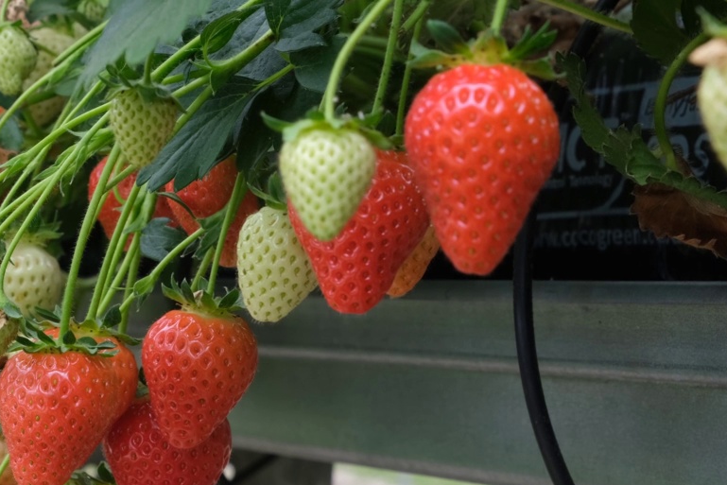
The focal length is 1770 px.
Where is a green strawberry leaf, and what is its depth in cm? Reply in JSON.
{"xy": [629, 145], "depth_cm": 52.6}
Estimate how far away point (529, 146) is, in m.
0.41
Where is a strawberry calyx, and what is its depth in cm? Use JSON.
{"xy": [487, 50], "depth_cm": 42.9}
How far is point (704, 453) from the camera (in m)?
0.54
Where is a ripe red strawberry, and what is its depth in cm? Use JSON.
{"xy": [480, 156], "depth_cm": 41.0}
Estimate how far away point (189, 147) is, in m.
0.51
